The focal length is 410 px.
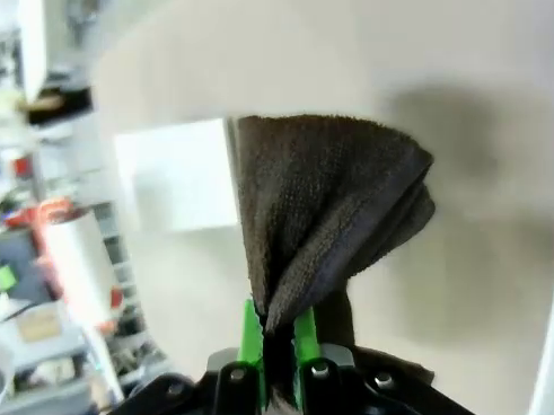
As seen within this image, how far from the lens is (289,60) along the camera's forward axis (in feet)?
1.002

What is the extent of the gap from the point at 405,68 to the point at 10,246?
0.410 metres

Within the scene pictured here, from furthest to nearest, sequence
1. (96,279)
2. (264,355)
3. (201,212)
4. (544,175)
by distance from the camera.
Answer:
(201,212), (96,279), (544,175), (264,355)

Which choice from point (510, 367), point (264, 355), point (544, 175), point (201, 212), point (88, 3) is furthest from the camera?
point (88, 3)

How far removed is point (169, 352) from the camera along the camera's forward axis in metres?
0.738

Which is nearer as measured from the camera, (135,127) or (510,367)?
(510,367)

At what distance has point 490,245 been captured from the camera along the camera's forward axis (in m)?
0.215

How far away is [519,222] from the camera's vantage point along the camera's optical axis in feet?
0.648

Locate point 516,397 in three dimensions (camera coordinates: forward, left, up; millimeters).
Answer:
(213, -154, -122)

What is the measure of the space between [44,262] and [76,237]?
6.7cm

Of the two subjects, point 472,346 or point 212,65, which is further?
point 212,65

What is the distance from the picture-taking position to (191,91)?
0.433 m

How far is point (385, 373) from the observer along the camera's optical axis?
0.096m

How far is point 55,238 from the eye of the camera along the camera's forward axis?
33.7 centimetres

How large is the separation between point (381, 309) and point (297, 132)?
0.673ft

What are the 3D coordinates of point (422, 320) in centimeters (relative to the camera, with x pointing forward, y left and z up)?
(26.6, -10.1, -7.8)

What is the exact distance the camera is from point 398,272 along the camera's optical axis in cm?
27.5

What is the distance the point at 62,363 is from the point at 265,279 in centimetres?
506.8

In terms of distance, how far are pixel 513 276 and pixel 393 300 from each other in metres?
0.097

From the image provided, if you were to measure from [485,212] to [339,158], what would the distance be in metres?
0.134

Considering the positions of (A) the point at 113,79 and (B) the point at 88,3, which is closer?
(A) the point at 113,79

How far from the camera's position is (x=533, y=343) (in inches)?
7.89

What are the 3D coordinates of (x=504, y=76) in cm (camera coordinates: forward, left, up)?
(18.4, -11.9, 6.8)
